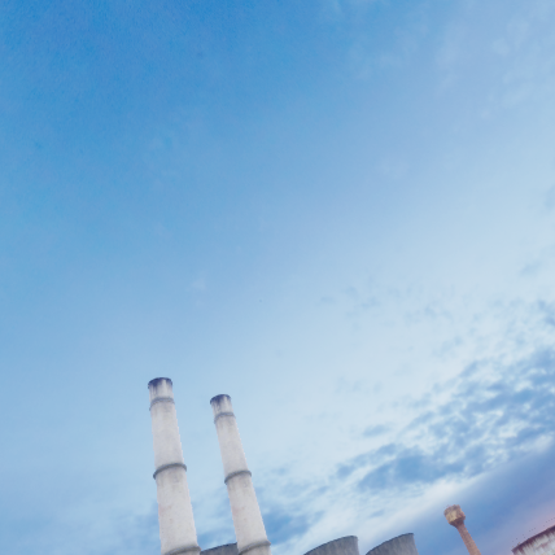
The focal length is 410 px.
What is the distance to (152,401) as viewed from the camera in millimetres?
36134

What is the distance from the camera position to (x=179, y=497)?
29574mm

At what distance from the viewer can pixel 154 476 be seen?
1243 inches

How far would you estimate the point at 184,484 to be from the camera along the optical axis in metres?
30.7

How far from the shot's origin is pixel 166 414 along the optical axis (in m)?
34.9

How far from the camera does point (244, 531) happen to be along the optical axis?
3181cm

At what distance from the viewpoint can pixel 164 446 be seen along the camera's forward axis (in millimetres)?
32593

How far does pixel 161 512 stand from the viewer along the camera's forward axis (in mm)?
28969
